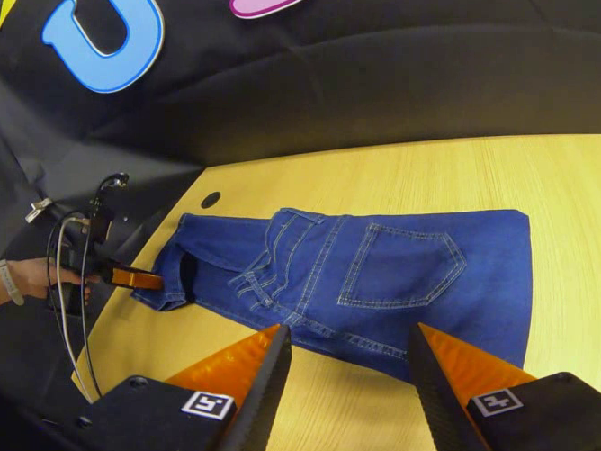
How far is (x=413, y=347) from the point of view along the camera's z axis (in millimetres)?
131

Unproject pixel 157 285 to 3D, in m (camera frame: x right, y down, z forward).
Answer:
(-0.242, 0.117, 0.434)

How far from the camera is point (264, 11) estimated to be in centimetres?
28.0

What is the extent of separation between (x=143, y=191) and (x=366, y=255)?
2.242 feet

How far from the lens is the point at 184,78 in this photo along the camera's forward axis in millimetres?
416

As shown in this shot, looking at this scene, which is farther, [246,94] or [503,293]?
[246,94]

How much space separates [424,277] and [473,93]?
0.32m

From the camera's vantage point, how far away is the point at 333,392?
266mm

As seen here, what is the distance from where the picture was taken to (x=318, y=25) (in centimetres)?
29.6

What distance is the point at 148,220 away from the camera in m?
0.83

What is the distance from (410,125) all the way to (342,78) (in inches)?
6.06

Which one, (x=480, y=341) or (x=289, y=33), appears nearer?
(x=480, y=341)

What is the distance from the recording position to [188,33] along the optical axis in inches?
13.22

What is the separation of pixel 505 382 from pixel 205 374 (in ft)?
0.40

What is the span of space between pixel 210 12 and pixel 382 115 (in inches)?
13.79

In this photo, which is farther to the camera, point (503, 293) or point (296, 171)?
point (296, 171)

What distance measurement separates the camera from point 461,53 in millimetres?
276

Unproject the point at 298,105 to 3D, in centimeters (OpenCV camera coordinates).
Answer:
(-0.9, -23.6, 46.3)

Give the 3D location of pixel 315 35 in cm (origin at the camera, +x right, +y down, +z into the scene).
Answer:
(1.1, -29.4, 31.4)

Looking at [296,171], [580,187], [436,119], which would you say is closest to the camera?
[580,187]

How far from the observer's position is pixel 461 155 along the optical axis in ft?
1.34

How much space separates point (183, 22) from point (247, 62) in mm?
142

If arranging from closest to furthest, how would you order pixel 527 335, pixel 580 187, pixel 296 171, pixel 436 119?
pixel 527 335
pixel 580 187
pixel 436 119
pixel 296 171
